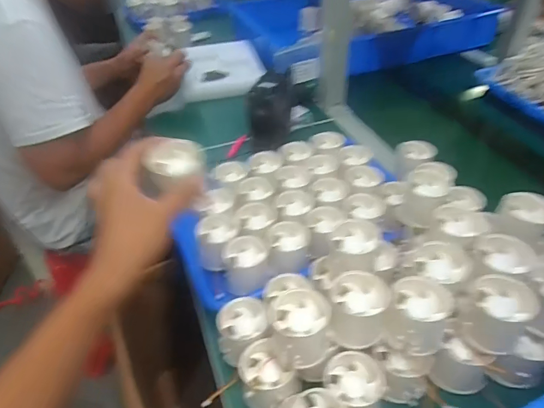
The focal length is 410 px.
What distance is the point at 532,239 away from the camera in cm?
46.0

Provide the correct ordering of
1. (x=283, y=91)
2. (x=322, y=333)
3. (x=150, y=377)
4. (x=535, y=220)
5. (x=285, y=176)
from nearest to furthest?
(x=322, y=333), (x=535, y=220), (x=285, y=176), (x=283, y=91), (x=150, y=377)

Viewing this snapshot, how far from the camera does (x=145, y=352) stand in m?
1.131

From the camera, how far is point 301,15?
118.5cm

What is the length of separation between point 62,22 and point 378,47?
1.000m

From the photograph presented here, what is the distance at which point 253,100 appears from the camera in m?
0.672

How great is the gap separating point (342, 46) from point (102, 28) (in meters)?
1.023

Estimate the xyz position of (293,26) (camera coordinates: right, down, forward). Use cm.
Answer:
(6.2, -51.3, 119.7)

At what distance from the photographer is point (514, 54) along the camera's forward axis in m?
0.919

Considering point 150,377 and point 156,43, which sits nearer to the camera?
point 156,43

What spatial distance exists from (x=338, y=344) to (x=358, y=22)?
105.8cm

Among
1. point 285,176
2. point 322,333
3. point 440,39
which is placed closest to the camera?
point 322,333

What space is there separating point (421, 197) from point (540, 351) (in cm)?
19.5

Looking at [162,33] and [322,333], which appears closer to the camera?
[322,333]

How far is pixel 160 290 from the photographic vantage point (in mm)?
1149

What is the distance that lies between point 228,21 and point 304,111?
22.24 inches

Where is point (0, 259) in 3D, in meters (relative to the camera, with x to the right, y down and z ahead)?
(-0.939, 0.193, 1.431)

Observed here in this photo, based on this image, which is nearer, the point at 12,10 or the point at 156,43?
the point at 12,10

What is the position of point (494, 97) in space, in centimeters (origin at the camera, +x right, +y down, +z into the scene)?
(46.1, -22.0, 86.0)

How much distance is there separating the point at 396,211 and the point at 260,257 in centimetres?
18.2

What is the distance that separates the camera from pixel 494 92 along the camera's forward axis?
85.3cm

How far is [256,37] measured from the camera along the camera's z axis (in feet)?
3.496

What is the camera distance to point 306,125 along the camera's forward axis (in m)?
0.808
